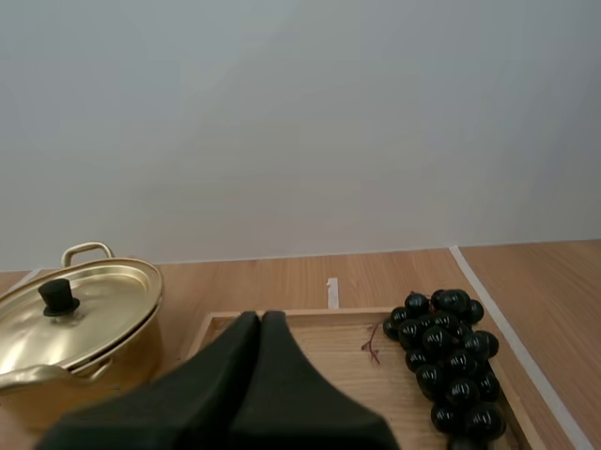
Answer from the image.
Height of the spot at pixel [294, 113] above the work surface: 19 cm.
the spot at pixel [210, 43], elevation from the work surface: 28 cm.
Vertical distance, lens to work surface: 25 cm.
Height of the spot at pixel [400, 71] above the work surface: 23 cm.
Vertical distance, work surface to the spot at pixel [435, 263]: 0 cm.
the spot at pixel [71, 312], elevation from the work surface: 8 cm.
